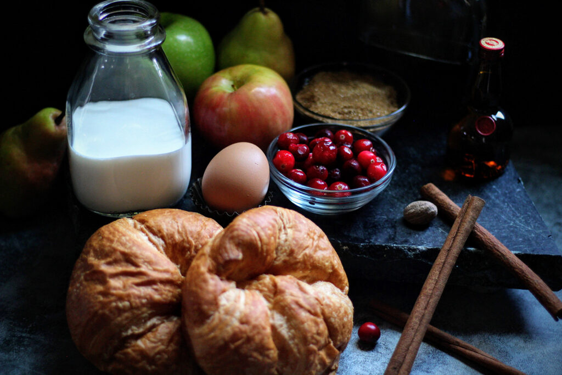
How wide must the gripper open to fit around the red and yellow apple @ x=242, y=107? 7.5 centimetres
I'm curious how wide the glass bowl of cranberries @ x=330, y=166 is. 8.9 centimetres
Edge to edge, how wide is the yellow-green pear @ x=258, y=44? 5.9 centimetres
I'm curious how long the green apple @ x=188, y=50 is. 6.7 centimetres
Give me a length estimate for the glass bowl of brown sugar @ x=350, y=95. 9.7 centimetres
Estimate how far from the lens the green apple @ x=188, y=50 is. 64.2 centimetres
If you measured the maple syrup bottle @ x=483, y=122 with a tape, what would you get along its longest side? 10.8 centimetres
